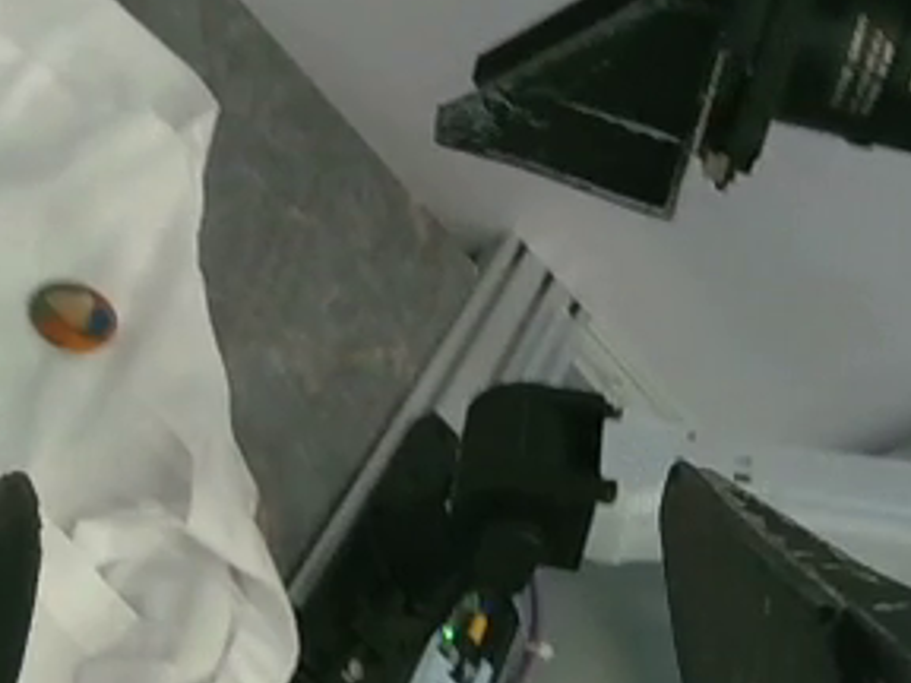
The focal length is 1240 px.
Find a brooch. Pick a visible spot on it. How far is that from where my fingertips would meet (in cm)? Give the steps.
Where the fingertips would meet: pixel (345, 490), depth ≈ 14.9 cm
Brooch: pixel (68, 314), depth ≈ 60.0 cm
Forward = object depth - fingertip depth = 60.0 - 14.9 = 45.1 cm
Right of the fingertips ≈ -14.0 cm
Down from the fingertips ≈ -2.9 cm
Total distance = sqrt(forward^2 + right^2 + down^2) = sqrt(45.1^2 + (-14.0)^2 + (-2.9)^2) = 47.3 cm
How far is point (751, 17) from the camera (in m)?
0.351
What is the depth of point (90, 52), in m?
0.697
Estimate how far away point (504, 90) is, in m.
0.393
